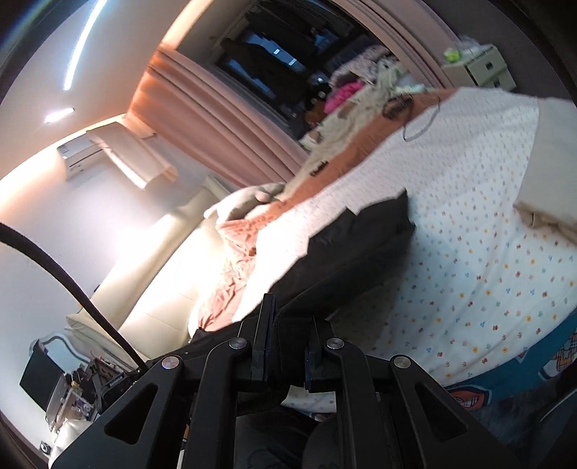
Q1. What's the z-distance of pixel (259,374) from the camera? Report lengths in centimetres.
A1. Estimated at 6.5 cm.

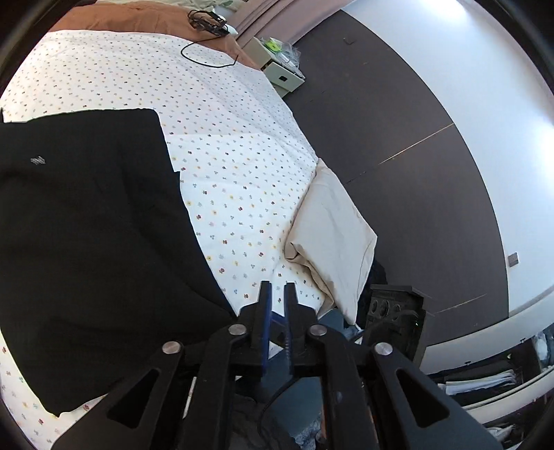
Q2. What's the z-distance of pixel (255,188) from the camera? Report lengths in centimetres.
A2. Estimated at 40.2 cm.

